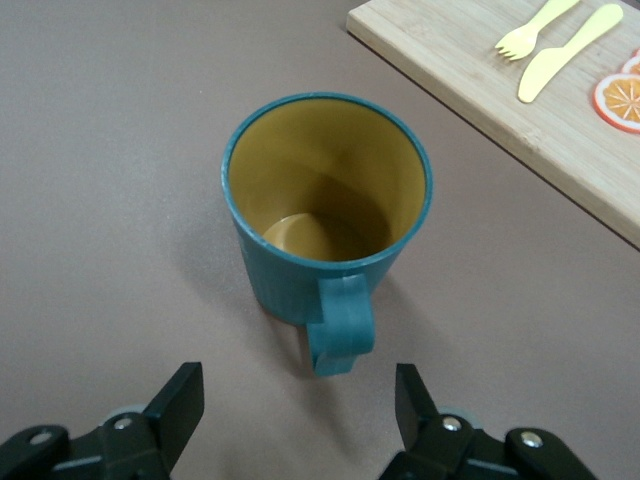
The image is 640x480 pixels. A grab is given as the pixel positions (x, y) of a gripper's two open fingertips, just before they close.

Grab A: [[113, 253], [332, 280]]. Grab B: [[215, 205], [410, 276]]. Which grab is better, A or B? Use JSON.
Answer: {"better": "B", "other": "finger_hits_object"}

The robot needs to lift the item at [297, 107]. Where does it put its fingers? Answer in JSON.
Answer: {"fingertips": [[216, 213], [421, 240]]}

